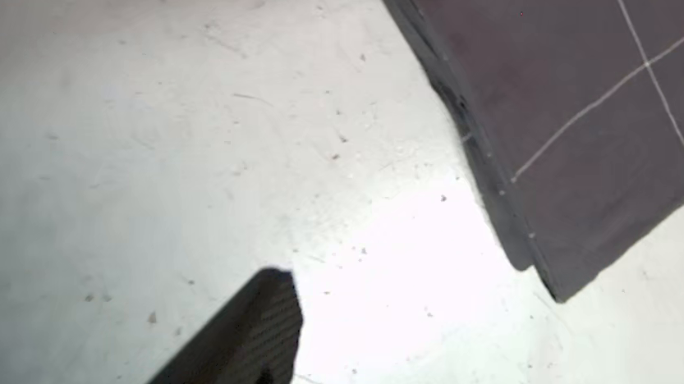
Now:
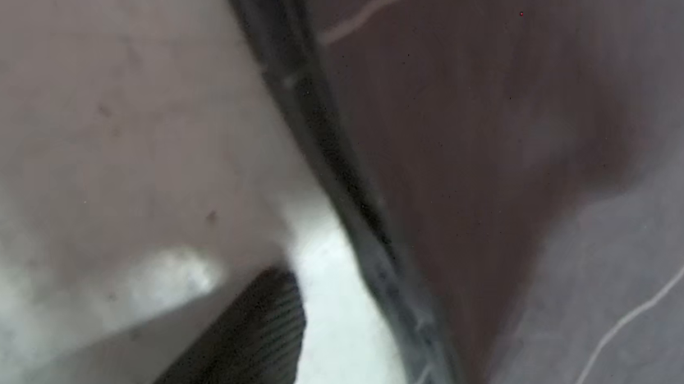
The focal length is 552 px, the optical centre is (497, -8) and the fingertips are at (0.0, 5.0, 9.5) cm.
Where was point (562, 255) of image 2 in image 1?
[524, 64]
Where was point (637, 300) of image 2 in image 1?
[587, 100]
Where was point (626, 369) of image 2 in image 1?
[593, 149]
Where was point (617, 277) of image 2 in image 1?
[568, 83]
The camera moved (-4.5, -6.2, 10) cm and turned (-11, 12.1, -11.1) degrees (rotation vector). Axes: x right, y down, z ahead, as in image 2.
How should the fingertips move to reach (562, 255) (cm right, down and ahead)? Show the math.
Same point in image 1: (524, 64)
Lens distortion: small
Without the rotation = (524, 64) rotated by (11, -12.1, 11.1) degrees = (403, -49)
Disparity in y = -49 - 255 = -304 px
Pixels from centre = -49 - (-8) = -41 px
Depth = (focal length * move down - pixels from centre * move ahead) / disparity = (552 * (-6.2) - (-41) * 10) / (-304) = (-3422.4 - (-410)) / (-304) = -3012.4 / (-304) = 9.9 cm
Right of the camera ~ 1.2 cm
Down from the camera ~ 4.4 cm
From the fingertips = (right, down, depth) - fingertips = (1.2, 4.4, 9.9) - (0.0, 5.0, 9.5) = (1.2, -0.6, 0.4) cm
If I closed now, would that point be between the fingertips? maybe
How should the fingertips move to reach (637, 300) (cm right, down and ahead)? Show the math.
Same point in image 1: (587, 100)
Lens distortion: small
Without the rotation = (587, 100) rotated by (11, -12.1, 11.1) degrees = (458, -4)
Disparity in y = -4 - 300 = -304 px
Pixels from centre = -4 - (-8) = 4 px
Depth = (focal length * move down - pixels from centre * move ahead) / disparity = (552 * (-6.2) - 4 * 10) / (-304) = (-3422.4 - 40) / (-304) = -3462.4 / (-304) = 11.4 cm
Right of the camera ~ 2.9 cm
Down from the camera ~ 6.0 cm
From the fingertips = (right, down, depth) - fingertips = (2.9, 6.0, 11.4) - (0.0, 5.0, 9.5) = (2.9, 1.0, 1.9) cm
If I closed now, would that point be between the fingertips? maybe
